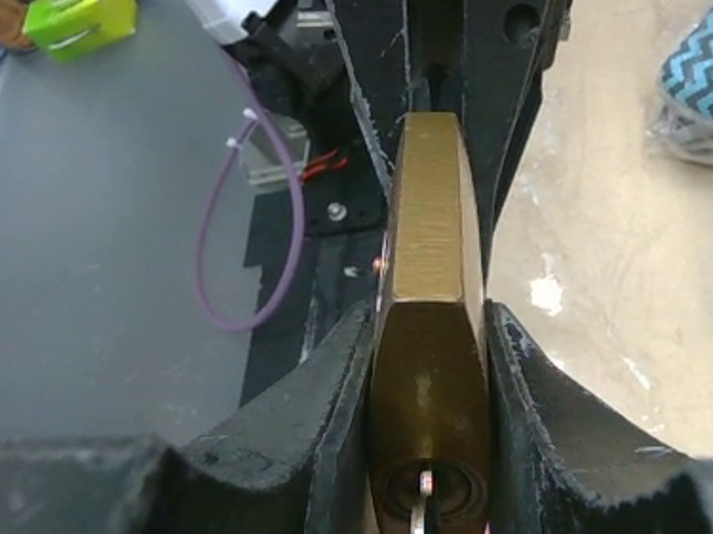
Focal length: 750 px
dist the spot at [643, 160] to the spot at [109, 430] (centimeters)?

approx 42.8 cm

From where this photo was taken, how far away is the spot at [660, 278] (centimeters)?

The spot at [660, 278] sits about 44.0 cm away.

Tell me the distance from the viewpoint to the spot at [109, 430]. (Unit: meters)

Approximately 0.577 m.

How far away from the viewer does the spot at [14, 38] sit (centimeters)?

85.0 cm from the camera.

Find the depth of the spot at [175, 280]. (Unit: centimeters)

It's 61.6 cm away.

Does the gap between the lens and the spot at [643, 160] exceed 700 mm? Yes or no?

no

